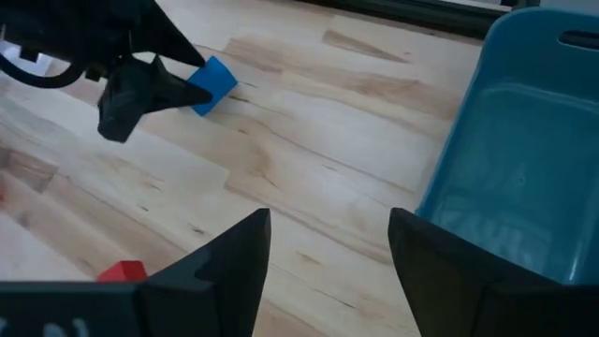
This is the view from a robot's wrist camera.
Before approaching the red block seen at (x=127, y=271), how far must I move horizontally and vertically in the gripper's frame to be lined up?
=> Go 7.3 inches left and 5.7 inches down.
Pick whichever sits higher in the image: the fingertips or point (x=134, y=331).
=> In the image, the fingertips appear higher than point (x=134, y=331).
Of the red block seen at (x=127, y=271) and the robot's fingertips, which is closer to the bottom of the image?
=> The red block seen at (x=127, y=271) is closer to the bottom edge than the robot's fingertips.
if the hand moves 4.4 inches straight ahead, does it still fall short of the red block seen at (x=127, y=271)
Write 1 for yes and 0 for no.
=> 1
